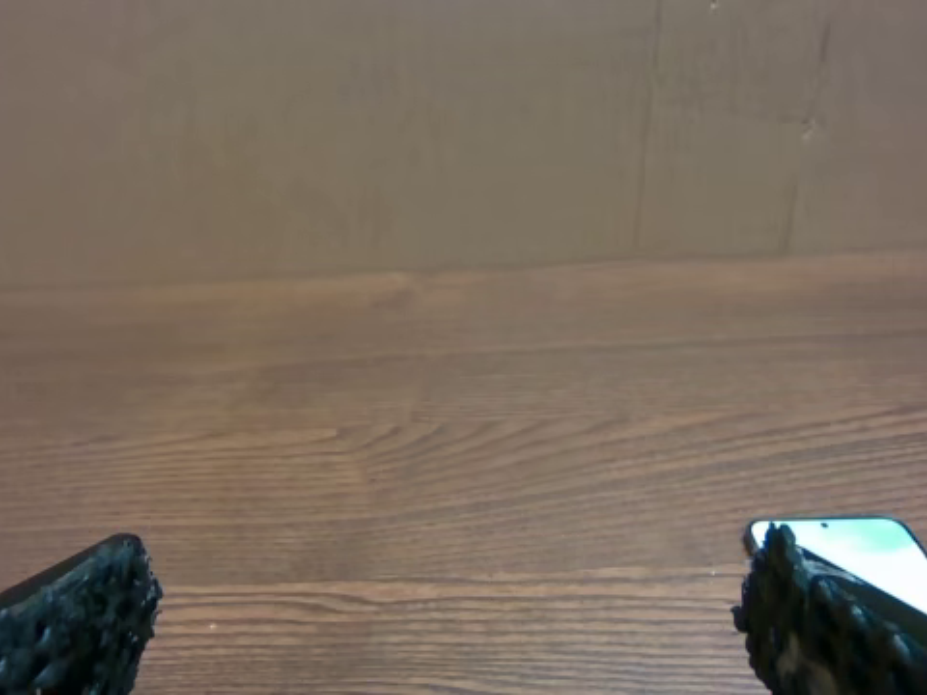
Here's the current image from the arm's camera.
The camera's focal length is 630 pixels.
The phone is on the left or the right of the end effector? right
Work out how far the phone is from the camera's viewpoint. Measure in centimeters. Number only. 28.9
